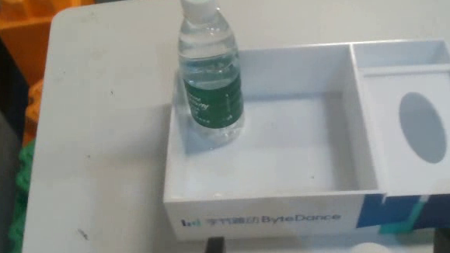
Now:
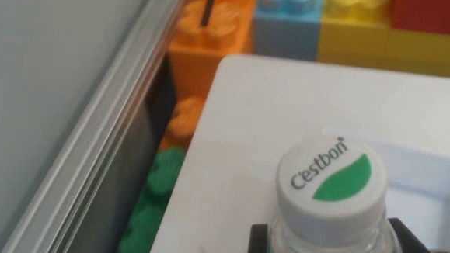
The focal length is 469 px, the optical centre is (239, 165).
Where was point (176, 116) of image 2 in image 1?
[31, 102]
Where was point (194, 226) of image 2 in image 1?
[67, 203]
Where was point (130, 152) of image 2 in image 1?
out of view
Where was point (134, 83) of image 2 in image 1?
out of view
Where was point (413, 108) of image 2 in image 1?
[271, 15]
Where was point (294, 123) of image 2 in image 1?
[152, 62]
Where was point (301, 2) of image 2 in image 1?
out of view
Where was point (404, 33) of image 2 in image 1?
out of view
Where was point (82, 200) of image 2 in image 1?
out of view
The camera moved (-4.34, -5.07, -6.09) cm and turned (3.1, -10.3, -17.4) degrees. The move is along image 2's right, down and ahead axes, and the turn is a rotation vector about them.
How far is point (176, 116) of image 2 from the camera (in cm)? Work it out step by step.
Same point in image 1: (31, 102)
Lens distortion: small
Corrected for the turn = (31, 102) rotated by (-3.1, 10.3, 17.4) degrees = (148, 87)
Parallax in y = 87 - 116 = -29 px
Pixels from centre = 87 - 165 = -78 px
Depth = (focal length * move down - pixels from centre * move ahead) / parallax = (469 * (-5.07) - (-78) * (-6.09)) / (-29) = (-2377.83 - 475.02) / (-29) = -2852.85 / (-29) = 98.4 cm
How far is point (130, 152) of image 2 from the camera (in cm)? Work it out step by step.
Same point in image 1: out of view, so can't triangulate
Depth by eye: about 102.5 cm
